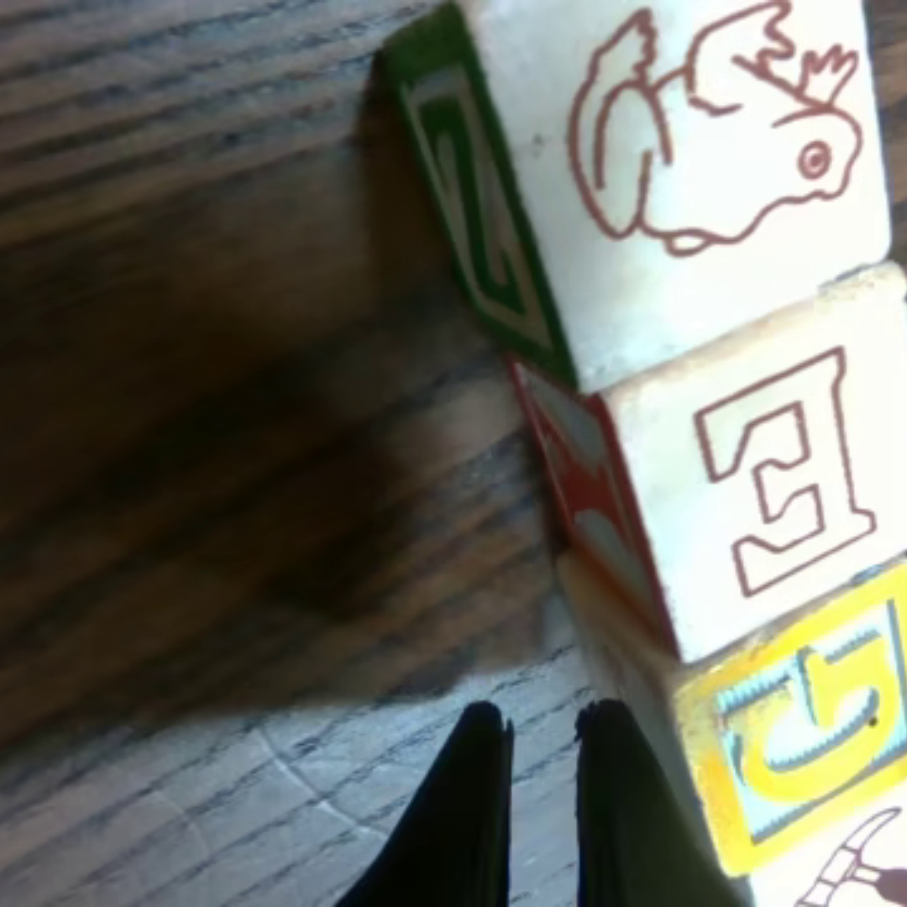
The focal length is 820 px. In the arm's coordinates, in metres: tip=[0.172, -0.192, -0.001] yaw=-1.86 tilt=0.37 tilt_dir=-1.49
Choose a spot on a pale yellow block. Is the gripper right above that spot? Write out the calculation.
Pale yellow block: pixel (792, 729)
Going straight down, the gripper lands at: (493, 684)
Offset right in the picture ~ 0.022 m
Offset up in the picture ~ 0.009 m (as if seen from straight overhead; perspective puts the point's pixel below the landing spot)
Picture right, in the arm's axes = (cos(yaw), sin(yaw)) = (cos(-1.86), sin(-1.86)) = (-0.285, -0.958)
Picture up, in the arm's axes = (-sin(yaw), cos(yaw)) = (0.958, -0.285)
Move = offset right * picture right + offset up * picture up = 0.022 * (-0.285, -0.958) + 0.009 * (0.958, -0.285) = (0.002, -0.024) m
New position = tip + move = (0.172, -0.192) + (0.002, -0.024) = (0.174, -0.216) m
Distance to move = sqrt(0.002**2 + (-0.024)**2) = 0.024 m
Lined up (within 0.02 m)? 0.024 >= 0.02, so no
